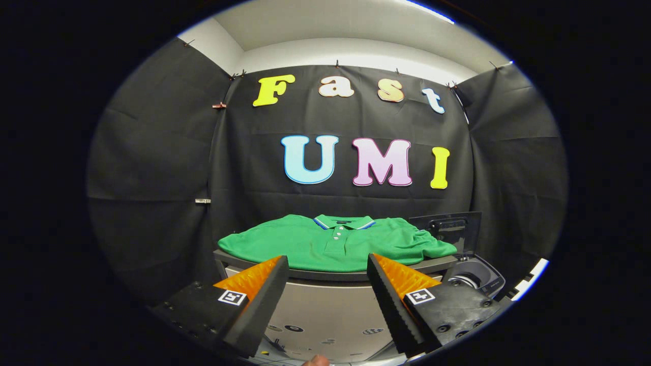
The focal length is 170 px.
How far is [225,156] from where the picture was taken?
35.86 inches

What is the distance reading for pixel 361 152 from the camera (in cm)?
93.3

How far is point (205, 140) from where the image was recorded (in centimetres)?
80.7

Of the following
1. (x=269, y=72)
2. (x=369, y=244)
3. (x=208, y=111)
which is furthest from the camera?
(x=269, y=72)

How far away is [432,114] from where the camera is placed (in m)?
0.906

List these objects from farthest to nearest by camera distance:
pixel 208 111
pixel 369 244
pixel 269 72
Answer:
pixel 269 72, pixel 208 111, pixel 369 244

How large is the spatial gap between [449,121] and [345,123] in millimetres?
817

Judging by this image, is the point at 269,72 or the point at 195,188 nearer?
the point at 195,188

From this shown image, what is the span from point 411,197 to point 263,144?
96.7 cm

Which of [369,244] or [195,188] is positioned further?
[195,188]

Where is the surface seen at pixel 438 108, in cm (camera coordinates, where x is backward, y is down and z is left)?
(-89.7, -70.5, -82.4)

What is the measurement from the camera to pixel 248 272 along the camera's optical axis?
97mm

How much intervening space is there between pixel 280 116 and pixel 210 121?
0.500m

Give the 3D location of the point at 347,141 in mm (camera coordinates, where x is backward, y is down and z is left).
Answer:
(-929, -327, -110)

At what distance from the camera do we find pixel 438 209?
920mm

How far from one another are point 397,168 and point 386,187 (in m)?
0.147

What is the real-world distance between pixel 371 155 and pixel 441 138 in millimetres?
561

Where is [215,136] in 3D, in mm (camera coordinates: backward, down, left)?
(-877, -409, 761)

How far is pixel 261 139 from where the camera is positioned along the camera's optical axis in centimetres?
91.7

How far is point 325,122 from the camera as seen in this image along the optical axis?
0.923 meters

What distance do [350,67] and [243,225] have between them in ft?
4.863

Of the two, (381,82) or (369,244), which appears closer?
(369,244)

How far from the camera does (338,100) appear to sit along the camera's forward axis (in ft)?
3.015
